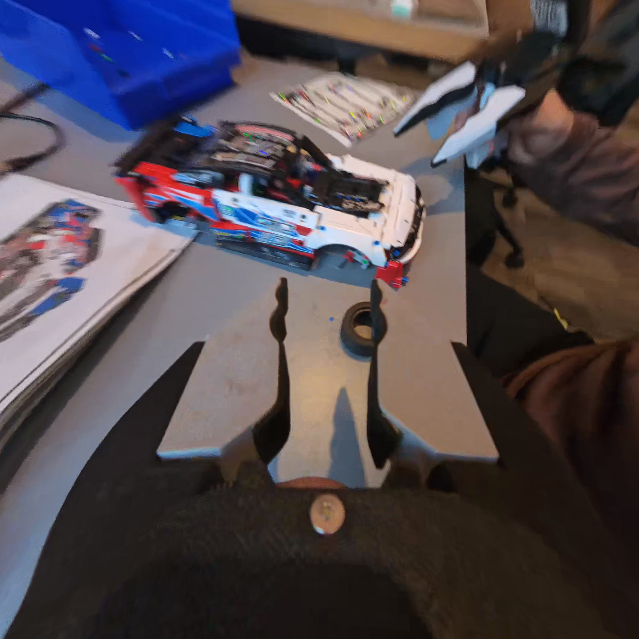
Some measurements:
How far off is the spot at pixel (x=392, y=303) from whoever took this picture, in meters? Answer in a sentence.
Answer: Looking through the camera, the spot at pixel (x=392, y=303) is about 0.110 meters away.
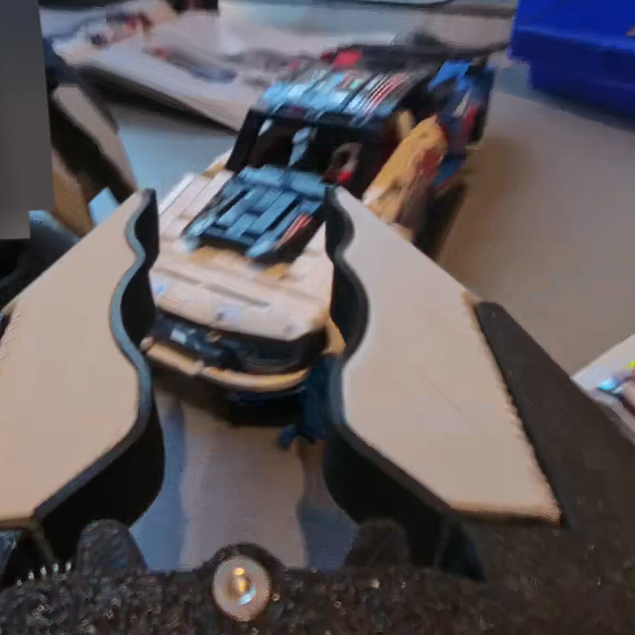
How far off is the spot at pixel (x=303, y=359) from whoever took this picture, in meters? Answer in a sentence.
Answer: Looking through the camera, the spot at pixel (x=303, y=359) is about 0.198 meters away.
